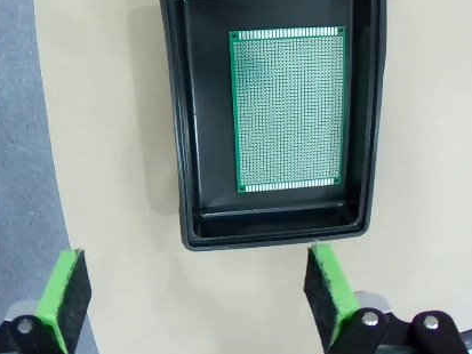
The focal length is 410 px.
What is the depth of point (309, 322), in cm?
35.7
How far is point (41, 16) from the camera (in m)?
0.261
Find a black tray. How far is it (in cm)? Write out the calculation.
Position in the image: (205, 3)
Endpoints: (174, 111), (380, 99)
Size in the image = sqrt((380 - 174)^2 + (111 - 99)^2) = 206 px
True size ≈ 13.4 cm
Distance = focal length * true size / size in the image = 410 * 13.4 / 206 = 26.7 cm
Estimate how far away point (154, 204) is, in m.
0.311
